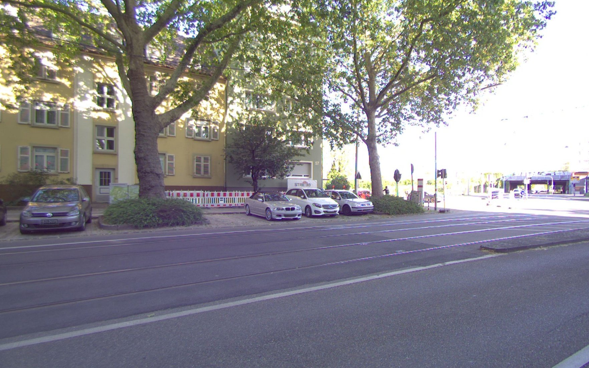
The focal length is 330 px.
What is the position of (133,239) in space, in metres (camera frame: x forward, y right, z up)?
(8.90, -4.29, -1.43)

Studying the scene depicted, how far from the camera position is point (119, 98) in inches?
952

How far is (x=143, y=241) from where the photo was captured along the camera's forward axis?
8654mm

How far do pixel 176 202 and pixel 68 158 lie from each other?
13559 millimetres

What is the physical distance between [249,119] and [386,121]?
38.3 feet

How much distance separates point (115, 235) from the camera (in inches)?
382

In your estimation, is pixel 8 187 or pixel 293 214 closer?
pixel 293 214

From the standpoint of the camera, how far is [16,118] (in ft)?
70.2

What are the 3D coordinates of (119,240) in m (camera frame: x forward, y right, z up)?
(8.75, -4.55, -1.42)

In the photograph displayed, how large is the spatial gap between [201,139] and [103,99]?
7228 mm

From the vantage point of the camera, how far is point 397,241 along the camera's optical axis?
8.42 m

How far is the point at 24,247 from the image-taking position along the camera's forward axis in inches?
303

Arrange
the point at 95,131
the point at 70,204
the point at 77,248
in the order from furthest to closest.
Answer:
the point at 95,131, the point at 70,204, the point at 77,248

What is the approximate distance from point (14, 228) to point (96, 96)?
803 inches

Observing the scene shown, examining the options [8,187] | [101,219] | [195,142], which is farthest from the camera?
[195,142]

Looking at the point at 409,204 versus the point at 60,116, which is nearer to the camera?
the point at 409,204

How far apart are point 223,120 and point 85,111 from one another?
32.1 ft

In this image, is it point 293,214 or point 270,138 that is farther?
point 270,138

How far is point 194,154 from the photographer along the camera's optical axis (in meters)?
27.1

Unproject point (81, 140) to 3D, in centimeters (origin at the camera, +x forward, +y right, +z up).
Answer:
(2300, -1448, 286)

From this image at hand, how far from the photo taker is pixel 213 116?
1096 inches

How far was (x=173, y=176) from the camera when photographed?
26.2 meters

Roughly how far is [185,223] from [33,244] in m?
5.59
